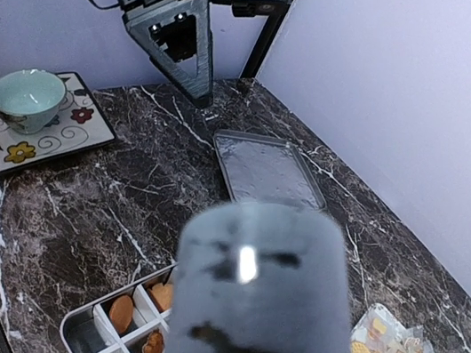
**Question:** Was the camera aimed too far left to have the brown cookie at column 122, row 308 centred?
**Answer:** no

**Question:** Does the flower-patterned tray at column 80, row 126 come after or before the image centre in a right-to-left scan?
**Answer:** after

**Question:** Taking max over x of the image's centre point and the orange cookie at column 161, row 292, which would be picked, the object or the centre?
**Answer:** the centre

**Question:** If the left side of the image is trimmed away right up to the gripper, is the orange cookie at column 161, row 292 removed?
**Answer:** yes

